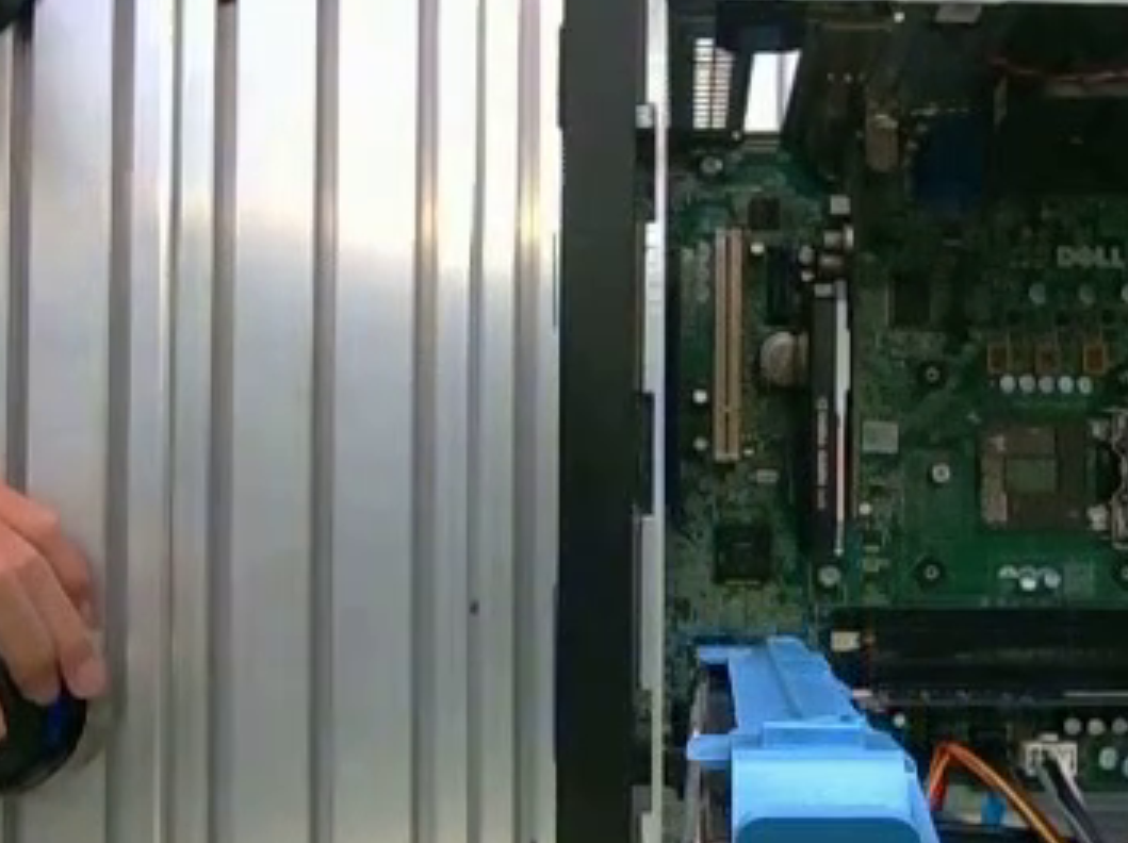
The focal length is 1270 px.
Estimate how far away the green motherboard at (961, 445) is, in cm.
48.0
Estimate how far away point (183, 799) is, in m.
0.490
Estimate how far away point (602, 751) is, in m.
0.318
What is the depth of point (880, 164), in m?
0.460
